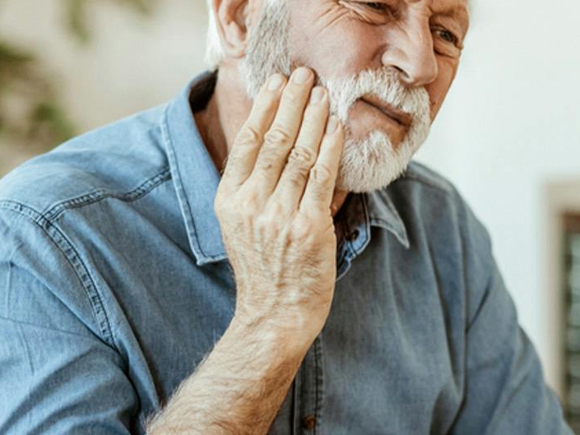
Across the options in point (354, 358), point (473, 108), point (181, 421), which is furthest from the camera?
point (473, 108)

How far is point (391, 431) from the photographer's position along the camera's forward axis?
1355 mm

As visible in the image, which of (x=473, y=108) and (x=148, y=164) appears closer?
(x=148, y=164)

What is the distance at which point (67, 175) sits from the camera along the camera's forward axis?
1256 mm

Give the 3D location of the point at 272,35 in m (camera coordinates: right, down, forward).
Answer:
(-0.02, -0.16, 1.27)

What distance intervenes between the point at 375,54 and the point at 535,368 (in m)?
0.41

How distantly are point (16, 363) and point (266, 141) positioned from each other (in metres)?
0.28

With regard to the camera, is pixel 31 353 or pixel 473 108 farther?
pixel 473 108

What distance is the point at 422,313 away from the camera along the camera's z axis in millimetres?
1410

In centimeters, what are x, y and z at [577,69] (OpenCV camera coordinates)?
(55, -28, 274)

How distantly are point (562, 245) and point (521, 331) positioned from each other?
2.39 ft

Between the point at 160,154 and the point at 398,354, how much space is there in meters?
0.30

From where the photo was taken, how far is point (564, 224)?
222cm

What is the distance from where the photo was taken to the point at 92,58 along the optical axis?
373 cm

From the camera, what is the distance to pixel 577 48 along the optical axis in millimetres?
2740

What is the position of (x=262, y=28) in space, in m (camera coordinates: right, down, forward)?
(-0.02, -0.17, 1.28)

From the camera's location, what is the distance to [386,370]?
1.36m

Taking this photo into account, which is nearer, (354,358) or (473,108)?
(354,358)

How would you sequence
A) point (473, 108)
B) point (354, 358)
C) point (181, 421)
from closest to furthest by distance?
point (181, 421)
point (354, 358)
point (473, 108)

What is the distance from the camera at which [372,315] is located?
1.37 meters

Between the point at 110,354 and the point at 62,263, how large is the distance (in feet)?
0.28

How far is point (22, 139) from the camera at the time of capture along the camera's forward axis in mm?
3403

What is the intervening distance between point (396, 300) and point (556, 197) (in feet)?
2.80
